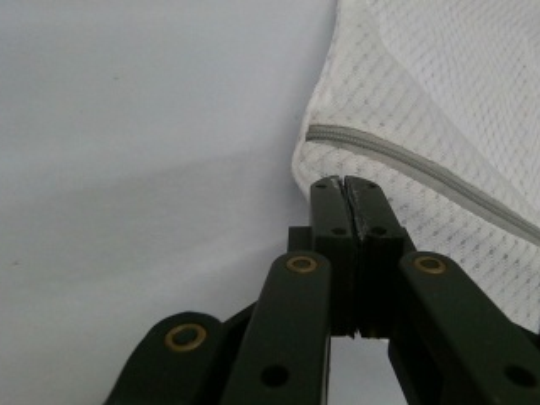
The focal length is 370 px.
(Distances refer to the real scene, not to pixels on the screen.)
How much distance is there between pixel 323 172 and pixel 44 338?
107mm

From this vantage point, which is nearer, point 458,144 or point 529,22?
point 458,144

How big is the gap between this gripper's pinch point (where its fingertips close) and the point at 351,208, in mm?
9

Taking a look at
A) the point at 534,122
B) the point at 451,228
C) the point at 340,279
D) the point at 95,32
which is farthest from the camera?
the point at 534,122

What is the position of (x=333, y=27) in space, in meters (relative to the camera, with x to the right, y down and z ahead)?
(0.032, -0.088, 0.183)

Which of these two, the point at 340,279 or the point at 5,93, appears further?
the point at 5,93

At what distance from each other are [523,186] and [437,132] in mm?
72

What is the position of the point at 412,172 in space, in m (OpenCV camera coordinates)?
(0.067, -0.014, 0.166)

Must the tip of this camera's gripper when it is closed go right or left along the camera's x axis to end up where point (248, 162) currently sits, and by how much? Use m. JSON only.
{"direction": "left", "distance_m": 0.029}

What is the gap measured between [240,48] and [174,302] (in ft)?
0.35

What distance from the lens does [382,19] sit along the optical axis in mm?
191

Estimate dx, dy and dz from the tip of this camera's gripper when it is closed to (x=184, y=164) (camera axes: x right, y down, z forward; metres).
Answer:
(-0.052, -0.016, 0.028)

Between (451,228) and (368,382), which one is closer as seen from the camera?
(368,382)

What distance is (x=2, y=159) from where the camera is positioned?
0.396ft

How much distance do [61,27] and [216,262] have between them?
0.328 feet

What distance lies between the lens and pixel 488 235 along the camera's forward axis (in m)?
0.17

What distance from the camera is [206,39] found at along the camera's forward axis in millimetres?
155

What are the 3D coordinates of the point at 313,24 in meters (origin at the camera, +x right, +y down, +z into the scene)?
(0.022, -0.088, 0.178)

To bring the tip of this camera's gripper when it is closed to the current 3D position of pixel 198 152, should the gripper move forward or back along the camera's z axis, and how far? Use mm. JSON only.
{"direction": "forward", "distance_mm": 31}

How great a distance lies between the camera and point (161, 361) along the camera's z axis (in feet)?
0.18

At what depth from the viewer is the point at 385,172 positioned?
160 millimetres

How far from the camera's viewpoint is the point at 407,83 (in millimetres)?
181

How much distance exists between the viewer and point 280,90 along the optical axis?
161mm

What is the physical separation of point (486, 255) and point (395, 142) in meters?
0.07

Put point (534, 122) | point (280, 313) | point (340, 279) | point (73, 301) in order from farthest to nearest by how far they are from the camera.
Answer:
point (534, 122) → point (73, 301) → point (340, 279) → point (280, 313)

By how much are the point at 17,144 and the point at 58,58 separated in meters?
0.03

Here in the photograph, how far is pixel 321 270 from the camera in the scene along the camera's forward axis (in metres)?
0.07
